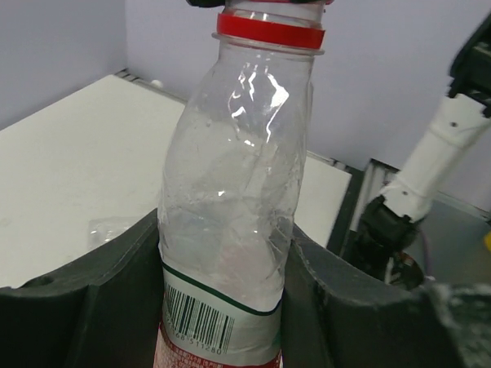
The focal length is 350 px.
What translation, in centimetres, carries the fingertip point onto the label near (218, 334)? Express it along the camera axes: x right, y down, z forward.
(0.1, 2.9, -4.8)
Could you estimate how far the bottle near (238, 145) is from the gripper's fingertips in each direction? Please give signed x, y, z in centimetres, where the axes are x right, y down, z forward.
(0.7, -2.5, -5.4)
